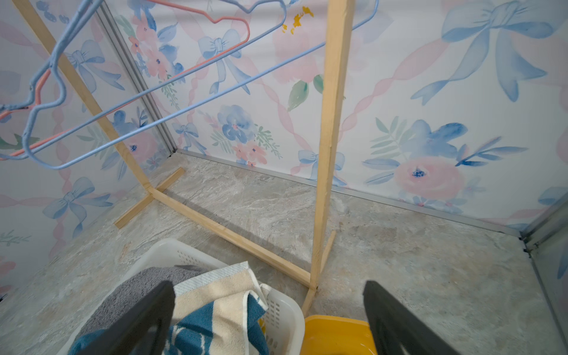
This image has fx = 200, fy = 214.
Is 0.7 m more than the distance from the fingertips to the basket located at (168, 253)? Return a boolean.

True

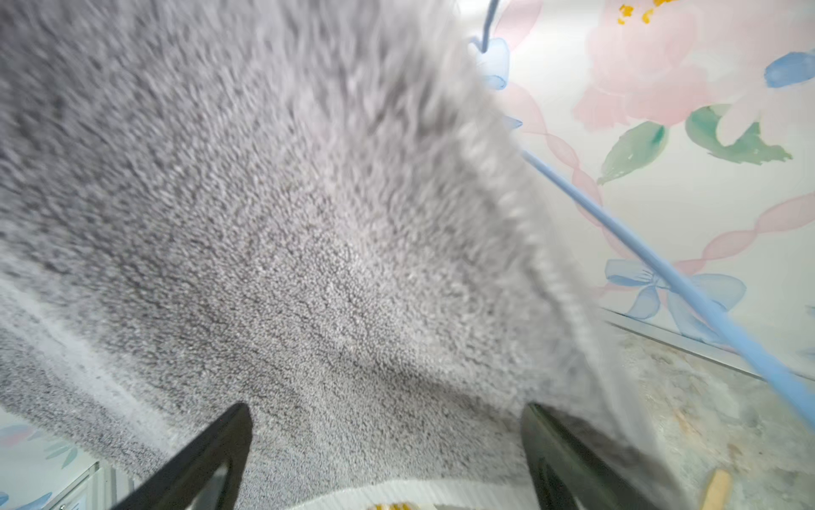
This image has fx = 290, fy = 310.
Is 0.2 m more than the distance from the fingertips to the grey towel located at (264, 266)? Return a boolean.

True

